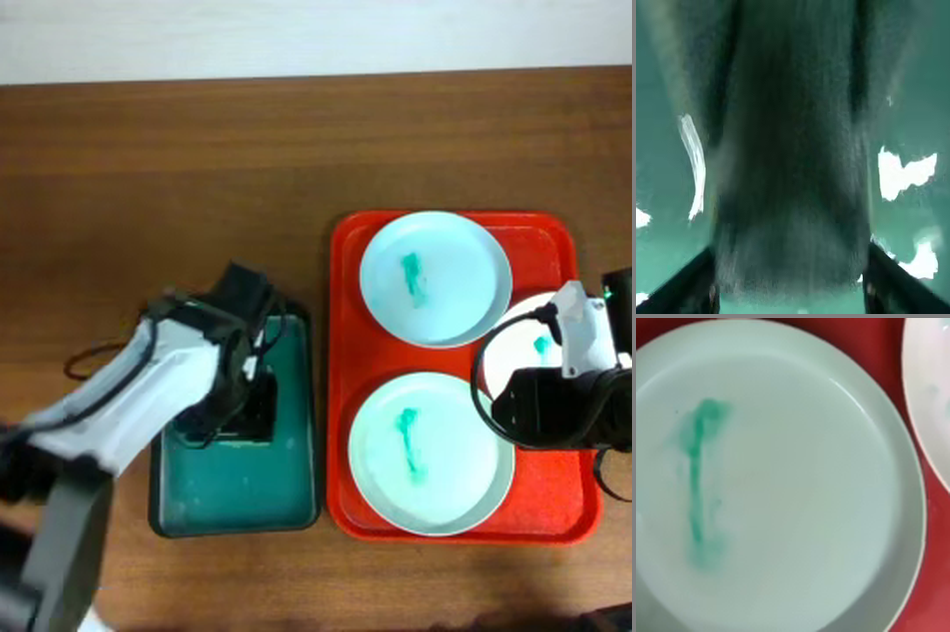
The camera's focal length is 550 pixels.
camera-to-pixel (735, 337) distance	277mm
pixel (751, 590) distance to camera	287mm
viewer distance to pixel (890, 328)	267mm
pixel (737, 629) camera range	290mm
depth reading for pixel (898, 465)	268mm
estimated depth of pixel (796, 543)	281mm
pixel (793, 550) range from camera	282mm
